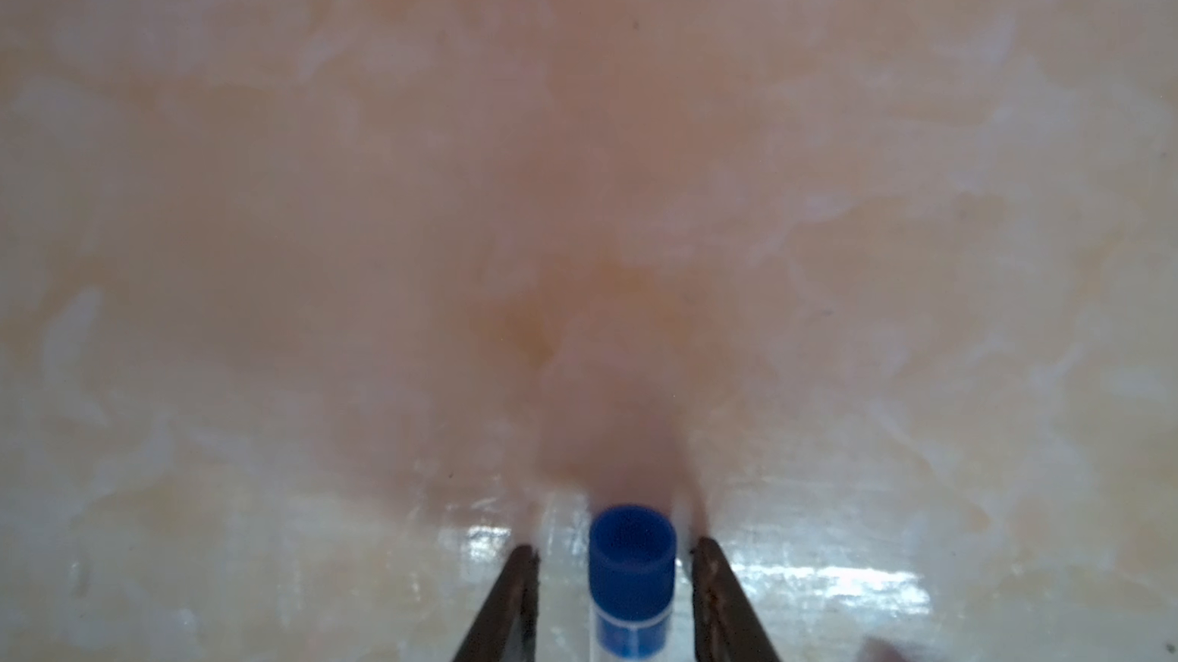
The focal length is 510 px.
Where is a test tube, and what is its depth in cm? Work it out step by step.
Pixel: (632, 535)
Edge pixels: (591, 623), (669, 623)
Apparent size = 669 - 591 = 78 px
Actual size ≈ 1.3 cm
Distance from the camera = focal length × actual size / apparent size = 510 × 1.3 / 78 = 8.5 cm
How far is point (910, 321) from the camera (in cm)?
8.5
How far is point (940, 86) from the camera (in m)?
0.077
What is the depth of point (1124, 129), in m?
0.077
